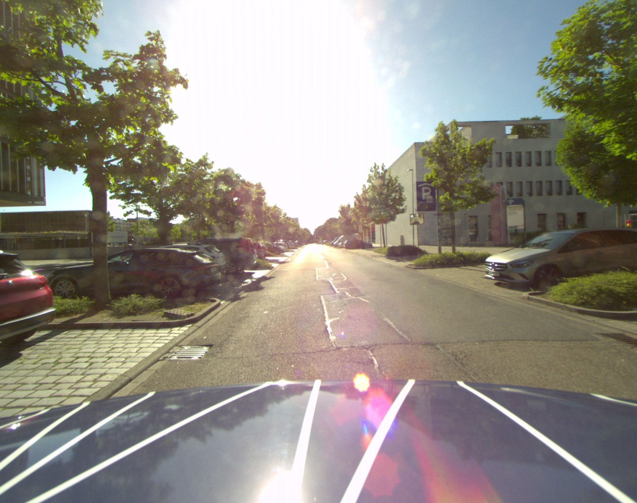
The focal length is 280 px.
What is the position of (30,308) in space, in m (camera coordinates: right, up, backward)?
(-4.27, -0.83, -4.11)

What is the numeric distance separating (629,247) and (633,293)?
3.21 metres

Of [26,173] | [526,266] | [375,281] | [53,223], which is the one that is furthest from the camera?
[53,223]

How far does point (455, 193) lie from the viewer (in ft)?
45.6

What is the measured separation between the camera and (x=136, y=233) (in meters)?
24.1

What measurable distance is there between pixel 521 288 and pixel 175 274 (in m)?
9.89

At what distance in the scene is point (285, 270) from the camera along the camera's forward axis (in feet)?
53.3

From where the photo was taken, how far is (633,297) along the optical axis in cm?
537

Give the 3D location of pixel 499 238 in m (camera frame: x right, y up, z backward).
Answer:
(20.88, 1.56, -32.07)

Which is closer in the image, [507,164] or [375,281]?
[375,281]

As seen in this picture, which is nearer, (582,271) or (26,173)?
(582,271)

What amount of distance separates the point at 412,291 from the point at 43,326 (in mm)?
7982

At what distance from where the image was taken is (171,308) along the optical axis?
6923 mm

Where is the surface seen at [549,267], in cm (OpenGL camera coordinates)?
(616, -43, -743)

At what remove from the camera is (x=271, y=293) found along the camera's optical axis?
909 cm

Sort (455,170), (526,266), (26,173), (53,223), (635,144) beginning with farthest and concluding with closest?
(53,223) → (26,173) → (455,170) → (526,266) → (635,144)

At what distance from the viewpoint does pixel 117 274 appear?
25.4 feet

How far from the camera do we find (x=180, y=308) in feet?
22.7

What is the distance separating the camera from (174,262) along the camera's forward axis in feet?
26.4

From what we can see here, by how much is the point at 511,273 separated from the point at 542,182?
149 feet

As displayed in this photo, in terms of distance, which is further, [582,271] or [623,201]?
[623,201]

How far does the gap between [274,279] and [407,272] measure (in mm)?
6284

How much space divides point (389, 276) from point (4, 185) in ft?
89.5
